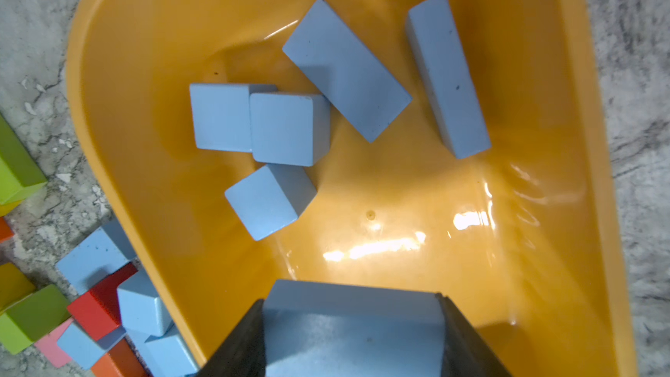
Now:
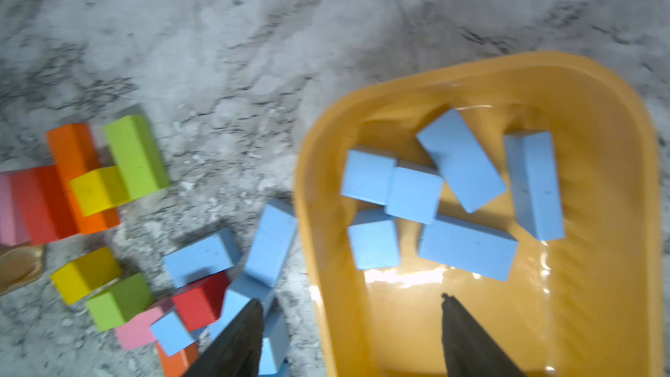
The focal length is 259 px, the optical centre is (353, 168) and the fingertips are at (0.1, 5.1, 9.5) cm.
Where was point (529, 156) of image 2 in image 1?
[423, 37]
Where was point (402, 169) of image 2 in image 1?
[259, 97]
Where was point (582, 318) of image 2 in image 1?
[536, 253]
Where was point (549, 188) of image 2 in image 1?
[459, 81]
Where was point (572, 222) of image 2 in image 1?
[505, 124]
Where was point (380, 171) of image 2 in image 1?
[232, 105]
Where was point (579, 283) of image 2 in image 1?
[526, 210]
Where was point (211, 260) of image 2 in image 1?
[105, 258]
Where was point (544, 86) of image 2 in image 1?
out of view
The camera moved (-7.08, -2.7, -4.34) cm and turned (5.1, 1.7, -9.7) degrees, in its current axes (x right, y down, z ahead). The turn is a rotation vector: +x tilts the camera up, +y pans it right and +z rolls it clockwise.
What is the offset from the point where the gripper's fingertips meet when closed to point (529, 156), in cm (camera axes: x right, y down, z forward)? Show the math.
Match in image 1: (423, 37)
Lens distortion: small
Without the rotation = (423, 37) rotated by (-5.1, -1.7, 9.7) degrees = (431, 78)
Parallax in x = 431 - 529 = -98 px
Pixels from centre = 431 - 353 = 78 px
Depth = (focal length * move right - pixels from centre * move ahead) / parallax = (259 * (-7.08) - 78 * (-4.34)) / (-98) = (-1833.72 - (-338.52)) / (-98) = -1495.2 / (-98) = 15.3 cm
Right of the camera = (x - centre x) * depth / focal length = (529 - 353) * 15.3 / 259 = 10.4 cm
Down from the camera = (y - centre y) * depth / focal length = (156 - 168) * 15.3 / 259 = -0.7 cm
Offset = (right, down, depth) - fingertips = (10.4, -0.7, 15.3) - (0.1, 5.1, 9.5) = (10.3, -5.8, 5.8) cm
Between the fingers? no
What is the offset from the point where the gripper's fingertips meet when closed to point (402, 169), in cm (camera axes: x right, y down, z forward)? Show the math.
Match in image 1: (259, 97)
Lens distortion: small
Without the rotation = (259, 97) rotated by (-5.1, -1.7, 9.7) degrees = (264, 105)
Parallax in x = 264 - 402 = -138 px
Pixels from centre = 264 - 353 = -89 px
Depth = (focal length * move right - pixels from centre * move ahead) / parallax = (259 * (-7.08) - (-89) * (-4.34)) / (-138) = (-1833.72 - 386.26) / (-138) = -2219.98 / (-138) = 16.1 cm
Right of the camera = (x - centre x) * depth / focal length = (402 - 353) * 16.1 / 259 = 3.0 cm
Down from the camera = (y - centre y) * depth / focal length = (169 - 168) * 16.1 / 259 = 0.1 cm
Offset = (right, down, depth) - fingertips = (3.0, 0.1, 16.1) - (0.1, 5.1, 9.5) = (2.9, -5.0, 6.6) cm
Between the fingers? no
